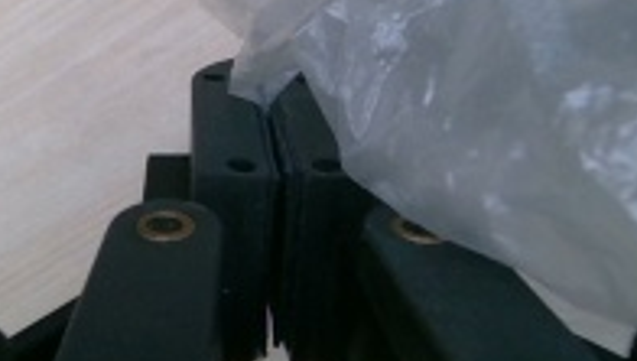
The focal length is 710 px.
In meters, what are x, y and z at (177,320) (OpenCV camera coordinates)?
(-0.013, 0.012, 0.063)

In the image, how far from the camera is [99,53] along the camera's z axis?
6.98 inches

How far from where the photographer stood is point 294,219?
0.087 metres

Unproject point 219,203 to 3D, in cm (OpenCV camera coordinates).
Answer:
(-1.2, 0.3, 8.5)

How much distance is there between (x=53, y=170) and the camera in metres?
0.167

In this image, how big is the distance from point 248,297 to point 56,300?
89mm

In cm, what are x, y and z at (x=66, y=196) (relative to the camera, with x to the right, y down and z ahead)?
(-6.2, 0.4, 16.6)

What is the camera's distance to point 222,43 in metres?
0.183

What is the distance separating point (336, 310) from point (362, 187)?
0.051ft

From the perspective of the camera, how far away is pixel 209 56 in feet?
0.596

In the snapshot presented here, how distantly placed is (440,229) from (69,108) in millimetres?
121

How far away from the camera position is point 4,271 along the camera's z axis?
159 millimetres

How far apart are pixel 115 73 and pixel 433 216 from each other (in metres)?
0.119

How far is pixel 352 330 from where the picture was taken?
0.290 ft

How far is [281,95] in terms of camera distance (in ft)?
0.352

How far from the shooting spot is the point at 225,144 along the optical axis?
3.60 inches

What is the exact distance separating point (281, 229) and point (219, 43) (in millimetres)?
104

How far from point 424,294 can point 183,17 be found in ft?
0.438
